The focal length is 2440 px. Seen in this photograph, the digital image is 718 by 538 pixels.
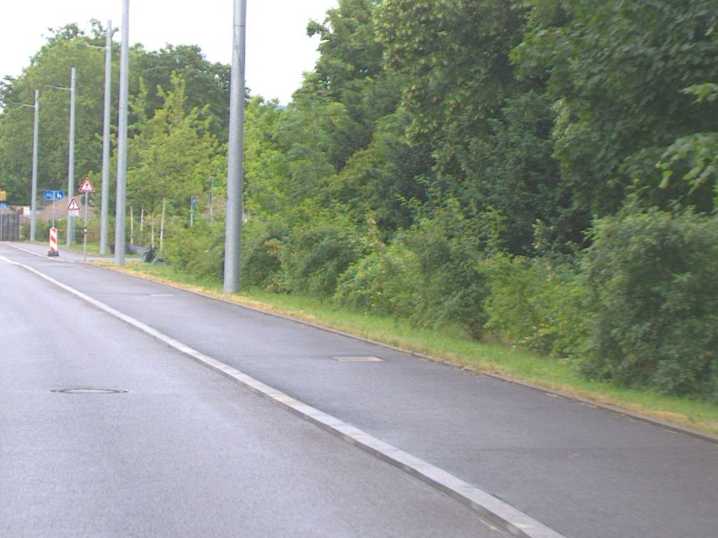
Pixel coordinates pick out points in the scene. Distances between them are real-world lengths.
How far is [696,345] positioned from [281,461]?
699 centimetres

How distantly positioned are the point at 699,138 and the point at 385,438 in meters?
12.4

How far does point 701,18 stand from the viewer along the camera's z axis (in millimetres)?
28434

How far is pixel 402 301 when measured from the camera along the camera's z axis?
42109mm

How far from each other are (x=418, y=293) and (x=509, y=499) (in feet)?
85.4

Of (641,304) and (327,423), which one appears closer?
(327,423)

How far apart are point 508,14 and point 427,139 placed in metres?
5.59

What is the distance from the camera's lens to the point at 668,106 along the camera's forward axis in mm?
28605

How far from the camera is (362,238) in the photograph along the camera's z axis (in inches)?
1874

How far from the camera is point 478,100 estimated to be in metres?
49.5

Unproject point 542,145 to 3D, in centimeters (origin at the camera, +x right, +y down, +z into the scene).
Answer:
(331, -222, 4447)

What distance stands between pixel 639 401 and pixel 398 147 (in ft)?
125

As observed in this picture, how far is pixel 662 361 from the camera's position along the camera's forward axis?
22898 millimetres

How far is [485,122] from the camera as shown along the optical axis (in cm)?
4987

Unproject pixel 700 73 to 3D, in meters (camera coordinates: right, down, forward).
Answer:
(3.84, -2.19, 27.70)

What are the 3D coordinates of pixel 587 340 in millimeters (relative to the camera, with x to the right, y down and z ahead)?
(2668, 826, 28711)

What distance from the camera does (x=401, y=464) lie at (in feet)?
53.2

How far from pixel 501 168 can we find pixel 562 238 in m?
4.75

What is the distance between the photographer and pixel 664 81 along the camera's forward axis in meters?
28.5
